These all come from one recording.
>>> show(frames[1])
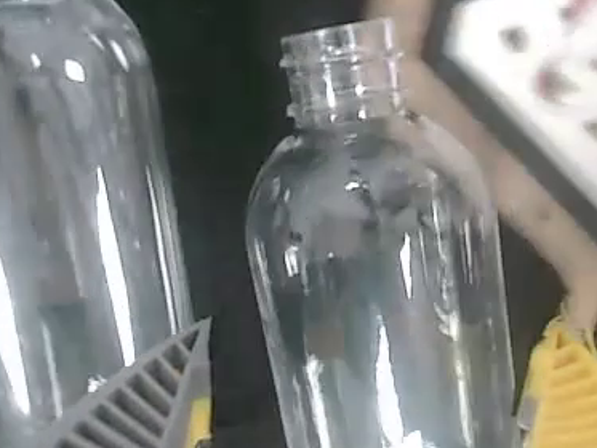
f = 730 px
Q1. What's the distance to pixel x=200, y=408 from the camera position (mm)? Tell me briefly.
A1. From the lens, pixel x=200, y=408 is about 114 mm away.

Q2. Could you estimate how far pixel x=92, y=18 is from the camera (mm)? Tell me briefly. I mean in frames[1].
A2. From the lens, pixel x=92, y=18 is about 145 mm away.

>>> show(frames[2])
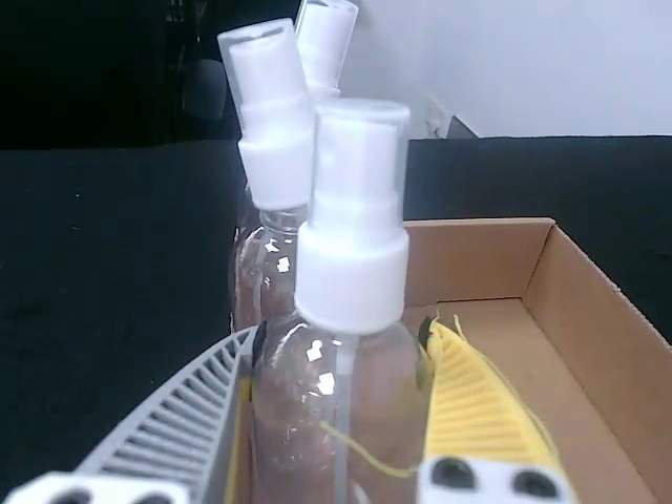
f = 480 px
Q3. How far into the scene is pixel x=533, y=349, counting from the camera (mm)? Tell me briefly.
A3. The depth of pixel x=533, y=349 is 246 mm.

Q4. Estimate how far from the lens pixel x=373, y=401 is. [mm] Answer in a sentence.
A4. From the viewpoint of this photo, pixel x=373, y=401 is 102 mm away.

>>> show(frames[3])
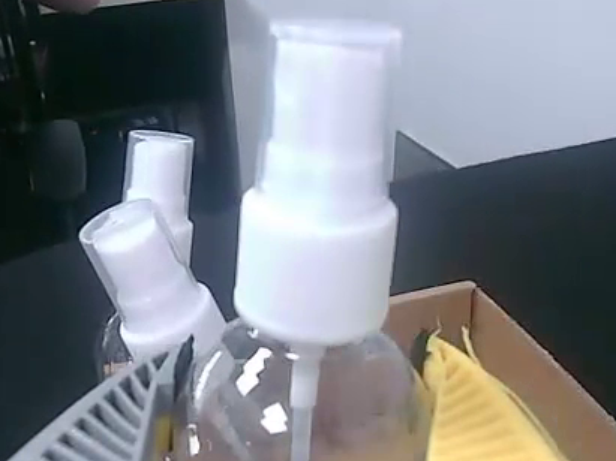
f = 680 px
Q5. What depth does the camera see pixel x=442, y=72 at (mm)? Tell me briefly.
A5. From the lens, pixel x=442, y=72 is about 1183 mm away.

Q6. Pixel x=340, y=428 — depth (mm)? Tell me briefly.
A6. The z-distance from the camera to pixel x=340, y=428 is 102 mm.

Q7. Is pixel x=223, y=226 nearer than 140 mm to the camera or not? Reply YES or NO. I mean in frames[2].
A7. NO

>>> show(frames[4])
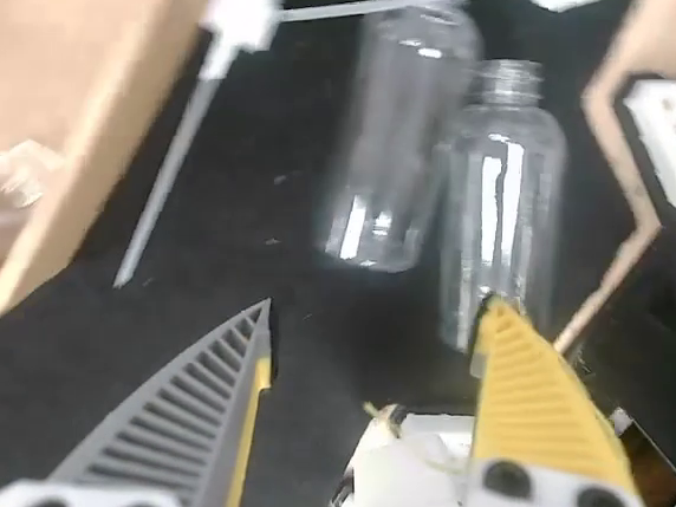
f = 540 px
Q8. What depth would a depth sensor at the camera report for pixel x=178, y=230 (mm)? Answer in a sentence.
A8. Relative to the camera, pixel x=178, y=230 sits at a depth of 251 mm.

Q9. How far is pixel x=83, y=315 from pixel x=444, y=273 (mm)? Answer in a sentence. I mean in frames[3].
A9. Taking depth into account, pixel x=83, y=315 and pixel x=444, y=273 are 207 mm apart.

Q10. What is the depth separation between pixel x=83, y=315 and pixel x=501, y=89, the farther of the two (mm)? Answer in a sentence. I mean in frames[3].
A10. Along the optical axis, pixel x=501, y=89 is offset behind pixel x=83, y=315 by 674 mm.

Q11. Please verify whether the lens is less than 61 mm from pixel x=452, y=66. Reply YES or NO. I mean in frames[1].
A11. NO

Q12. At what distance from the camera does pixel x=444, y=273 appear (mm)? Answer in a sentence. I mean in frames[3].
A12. Relative to the camera, pixel x=444, y=273 sits at a depth of 398 mm.

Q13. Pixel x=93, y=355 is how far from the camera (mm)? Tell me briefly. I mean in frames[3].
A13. The camera's distance to pixel x=93, y=355 comes out to 344 mm.

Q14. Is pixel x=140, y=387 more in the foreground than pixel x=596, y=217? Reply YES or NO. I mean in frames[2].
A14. YES

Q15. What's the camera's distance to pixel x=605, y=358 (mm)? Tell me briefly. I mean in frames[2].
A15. Pixel x=605, y=358 sits 212 mm from the camera.

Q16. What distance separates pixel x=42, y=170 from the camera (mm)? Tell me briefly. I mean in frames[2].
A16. Along the camera's viewing axis, pixel x=42, y=170 is 365 mm out.

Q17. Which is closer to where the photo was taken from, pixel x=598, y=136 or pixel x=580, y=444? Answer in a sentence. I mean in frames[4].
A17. Between pixel x=598, y=136 and pixel x=580, y=444, the one that comes first in depth is pixel x=580, y=444.

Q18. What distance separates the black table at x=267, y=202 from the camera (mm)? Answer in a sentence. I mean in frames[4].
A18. In camera coordinates, the black table at x=267, y=202 has a depth of 245 mm.

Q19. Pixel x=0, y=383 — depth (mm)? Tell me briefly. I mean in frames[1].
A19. The z-distance from the camera to pixel x=0, y=383 is 161 mm.

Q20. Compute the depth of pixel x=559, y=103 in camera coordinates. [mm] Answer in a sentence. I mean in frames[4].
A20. From the look of it, pixel x=559, y=103 is 225 mm from the camera.

